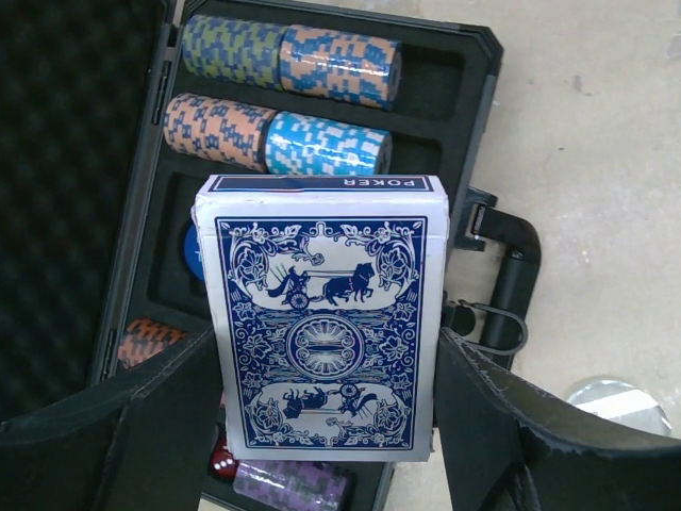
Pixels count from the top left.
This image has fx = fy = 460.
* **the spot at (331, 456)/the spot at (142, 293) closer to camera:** the spot at (331, 456)
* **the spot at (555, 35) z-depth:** 295 mm
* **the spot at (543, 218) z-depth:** 300 mm
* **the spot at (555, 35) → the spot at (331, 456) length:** 292 mm
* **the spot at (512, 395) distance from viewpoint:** 87 mm
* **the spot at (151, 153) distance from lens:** 315 mm
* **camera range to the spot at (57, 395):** 335 mm
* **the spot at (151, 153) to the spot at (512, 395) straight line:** 296 mm
